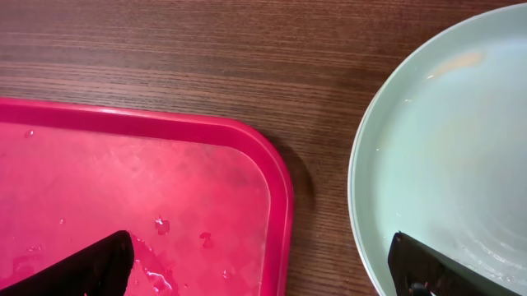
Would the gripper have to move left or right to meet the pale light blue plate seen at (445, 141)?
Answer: right
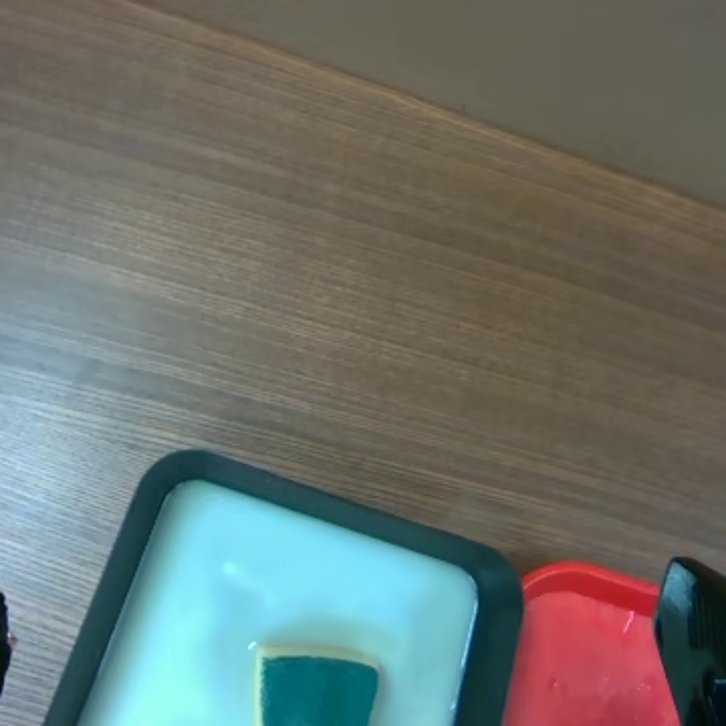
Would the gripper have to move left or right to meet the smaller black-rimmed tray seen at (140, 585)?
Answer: left
